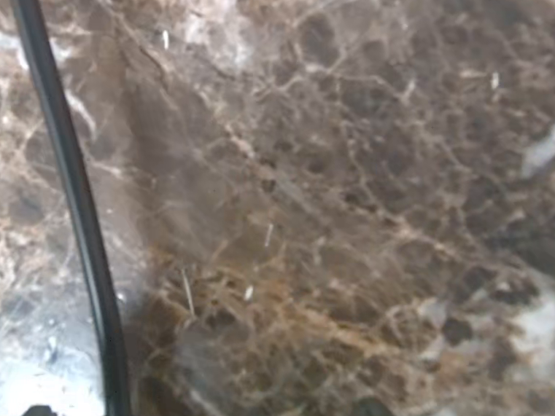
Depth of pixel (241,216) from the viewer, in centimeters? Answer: 10.8 centimeters
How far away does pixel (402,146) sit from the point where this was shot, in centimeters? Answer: 10.7 centimeters
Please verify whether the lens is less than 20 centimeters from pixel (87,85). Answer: yep
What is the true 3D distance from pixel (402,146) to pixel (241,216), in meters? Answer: 0.037 meters
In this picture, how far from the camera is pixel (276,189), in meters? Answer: 0.108 meters
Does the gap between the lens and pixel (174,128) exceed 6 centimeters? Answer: yep
